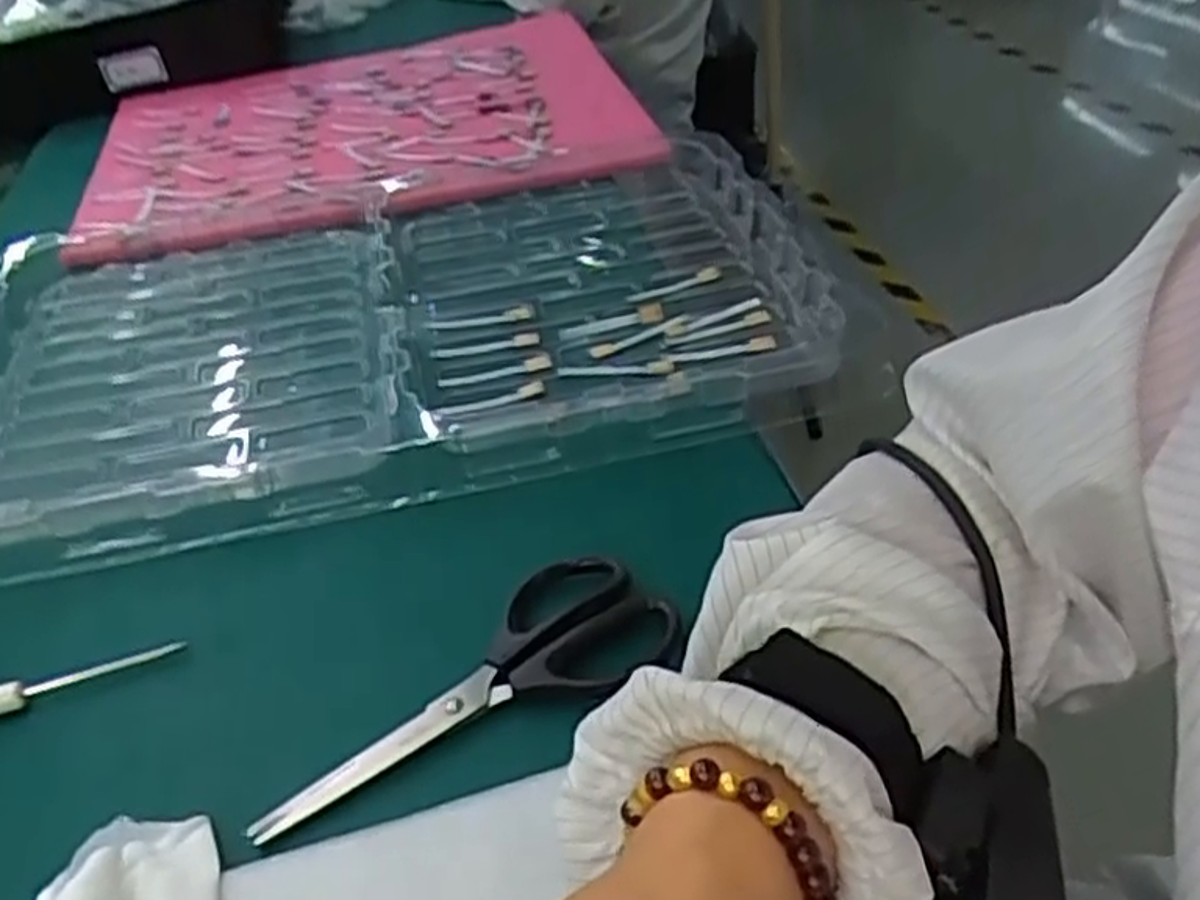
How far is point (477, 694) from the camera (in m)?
0.39
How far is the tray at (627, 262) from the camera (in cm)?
60.6
